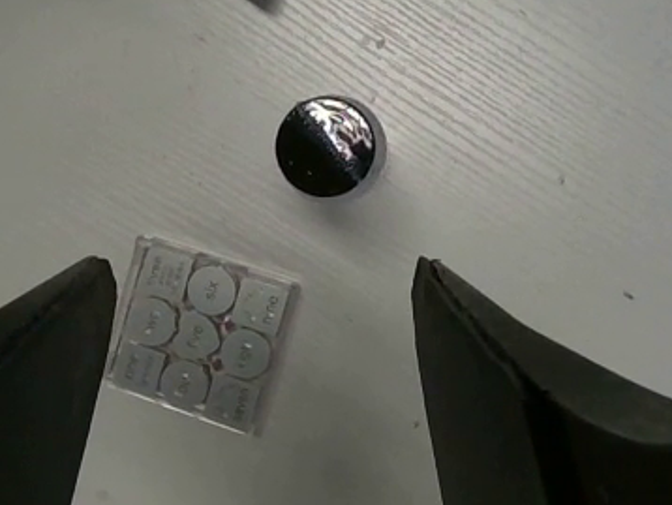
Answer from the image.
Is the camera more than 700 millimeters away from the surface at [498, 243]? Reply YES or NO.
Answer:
NO
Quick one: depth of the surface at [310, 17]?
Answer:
About 297 millimeters
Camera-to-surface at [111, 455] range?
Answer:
About 321 millimeters
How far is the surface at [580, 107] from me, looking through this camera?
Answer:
About 292 millimeters
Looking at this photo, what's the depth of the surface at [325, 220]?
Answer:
About 304 millimeters
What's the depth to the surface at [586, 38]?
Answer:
About 289 millimeters
